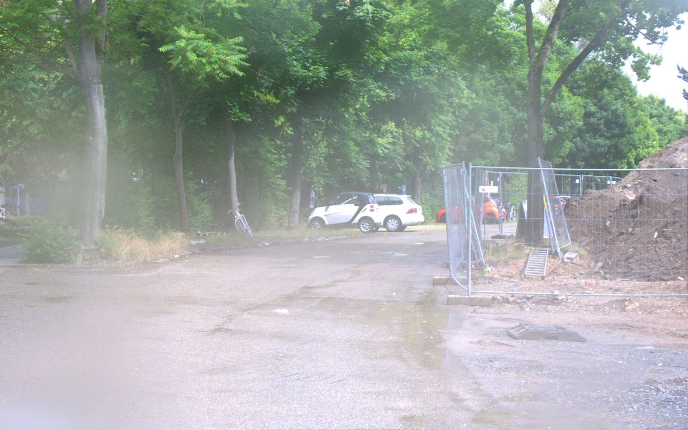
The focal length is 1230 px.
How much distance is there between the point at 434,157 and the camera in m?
59.4

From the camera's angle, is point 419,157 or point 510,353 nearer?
point 510,353

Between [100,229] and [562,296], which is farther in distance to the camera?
[100,229]

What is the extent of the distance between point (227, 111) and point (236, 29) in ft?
24.8

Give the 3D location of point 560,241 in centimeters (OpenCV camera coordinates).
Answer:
(481, 67, 2703)

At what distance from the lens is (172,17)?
85.0 feet

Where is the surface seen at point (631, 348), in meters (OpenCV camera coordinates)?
(3.31, 1.57, 14.03)

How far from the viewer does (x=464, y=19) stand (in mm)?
29381

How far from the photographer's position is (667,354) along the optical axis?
14.1 meters

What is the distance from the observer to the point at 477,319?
16294 mm

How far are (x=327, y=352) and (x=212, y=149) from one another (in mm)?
29551

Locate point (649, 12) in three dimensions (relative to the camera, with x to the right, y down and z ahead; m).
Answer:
(5.64, -3.61, 22.49)

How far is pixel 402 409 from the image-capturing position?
31.3ft

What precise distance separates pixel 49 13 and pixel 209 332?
39.8 feet

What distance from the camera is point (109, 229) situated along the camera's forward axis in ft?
79.9

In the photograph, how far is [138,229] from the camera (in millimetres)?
27895

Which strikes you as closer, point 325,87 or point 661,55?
point 661,55

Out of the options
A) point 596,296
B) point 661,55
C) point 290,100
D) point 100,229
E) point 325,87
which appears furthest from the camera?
point 290,100

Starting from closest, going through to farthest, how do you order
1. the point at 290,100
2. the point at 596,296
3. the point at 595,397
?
the point at 595,397 → the point at 596,296 → the point at 290,100

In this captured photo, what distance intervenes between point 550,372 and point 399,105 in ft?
91.6

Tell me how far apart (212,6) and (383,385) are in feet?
62.3

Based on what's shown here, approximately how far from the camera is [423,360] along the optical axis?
12.6 metres

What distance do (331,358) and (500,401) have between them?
2.70m
